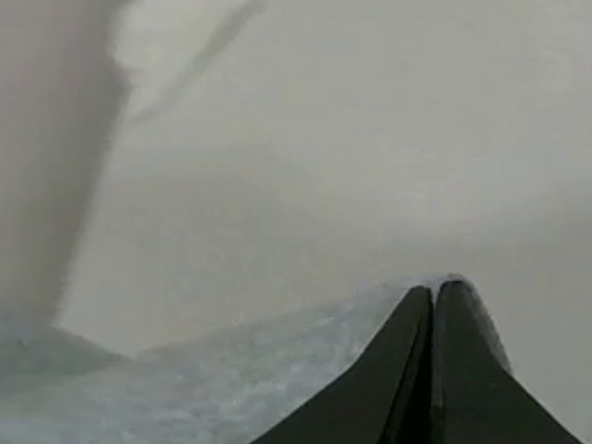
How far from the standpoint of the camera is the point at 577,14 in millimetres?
549

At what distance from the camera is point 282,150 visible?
718 millimetres

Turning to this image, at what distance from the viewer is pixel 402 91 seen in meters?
0.64

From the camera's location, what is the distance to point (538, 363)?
1.591 feet

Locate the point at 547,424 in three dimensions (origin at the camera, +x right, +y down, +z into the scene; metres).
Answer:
(0.025, 0.020, 0.086)

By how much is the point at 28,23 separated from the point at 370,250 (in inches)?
19.61

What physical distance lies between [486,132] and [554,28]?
0.08 m

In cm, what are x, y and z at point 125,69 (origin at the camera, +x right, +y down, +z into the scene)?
(-15.9, -14.8, 89.6)

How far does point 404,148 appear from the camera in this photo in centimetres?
62.0

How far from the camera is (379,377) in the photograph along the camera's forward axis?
0.10 meters

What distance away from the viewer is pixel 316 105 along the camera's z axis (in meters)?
0.71

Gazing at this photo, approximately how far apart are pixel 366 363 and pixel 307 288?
1.756 feet

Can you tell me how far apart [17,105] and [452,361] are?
0.87m

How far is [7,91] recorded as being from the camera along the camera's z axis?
3.009 ft

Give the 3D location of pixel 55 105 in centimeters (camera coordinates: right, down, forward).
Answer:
(-23.5, -11.8, 95.1)

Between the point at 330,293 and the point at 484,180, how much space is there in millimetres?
138

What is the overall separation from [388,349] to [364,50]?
0.59 m

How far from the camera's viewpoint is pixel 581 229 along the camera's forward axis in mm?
493
